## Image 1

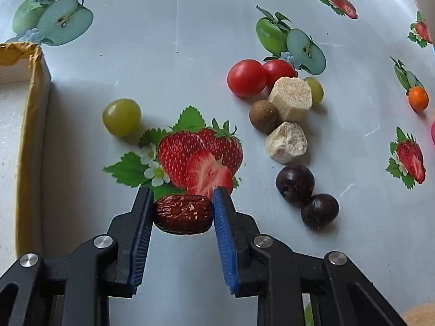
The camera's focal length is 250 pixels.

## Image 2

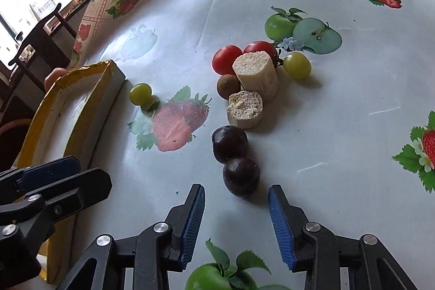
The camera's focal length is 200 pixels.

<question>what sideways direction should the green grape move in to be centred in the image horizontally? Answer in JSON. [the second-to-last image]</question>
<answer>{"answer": "right"}</answer>
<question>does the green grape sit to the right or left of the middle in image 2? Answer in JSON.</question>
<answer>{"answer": "right"}</answer>
